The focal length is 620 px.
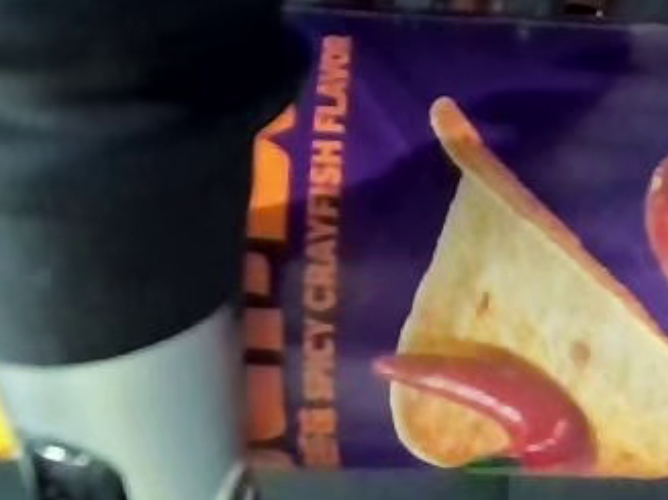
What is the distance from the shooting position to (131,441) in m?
0.067

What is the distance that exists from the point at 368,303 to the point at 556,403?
0.028 meters

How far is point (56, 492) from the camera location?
70 millimetres

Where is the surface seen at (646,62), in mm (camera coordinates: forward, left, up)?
(80, -42, 25)

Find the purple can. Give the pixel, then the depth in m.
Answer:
(644, 280), 0.077 m

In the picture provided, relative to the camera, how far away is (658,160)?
7.7cm

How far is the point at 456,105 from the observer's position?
3.08 inches

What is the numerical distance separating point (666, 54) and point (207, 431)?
0.077 metres

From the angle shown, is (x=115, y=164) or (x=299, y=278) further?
(x=299, y=278)

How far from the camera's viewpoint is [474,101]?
0.257 ft

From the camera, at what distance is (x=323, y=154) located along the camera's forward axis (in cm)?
7.7

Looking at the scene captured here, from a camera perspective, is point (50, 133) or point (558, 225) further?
point (558, 225)

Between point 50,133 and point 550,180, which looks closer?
point 50,133

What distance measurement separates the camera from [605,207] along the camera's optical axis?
0.077m

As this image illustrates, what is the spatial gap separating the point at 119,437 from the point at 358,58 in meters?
0.053

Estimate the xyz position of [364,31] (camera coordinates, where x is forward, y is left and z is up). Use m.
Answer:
(0.082, -0.004, 0.030)

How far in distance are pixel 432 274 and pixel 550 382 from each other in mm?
21

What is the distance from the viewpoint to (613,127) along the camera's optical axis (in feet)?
0.254
